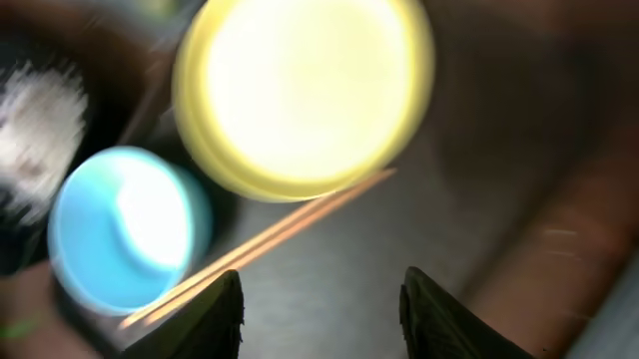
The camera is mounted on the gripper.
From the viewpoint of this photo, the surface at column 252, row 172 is 26.1cm away.
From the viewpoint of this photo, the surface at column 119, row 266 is 27.6cm away.
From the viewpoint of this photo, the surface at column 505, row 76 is 22.6cm away.
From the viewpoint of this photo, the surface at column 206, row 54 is 26.4cm away.
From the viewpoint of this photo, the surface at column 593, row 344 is 19.5cm away.
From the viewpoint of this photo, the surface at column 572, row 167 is 21.7cm away.
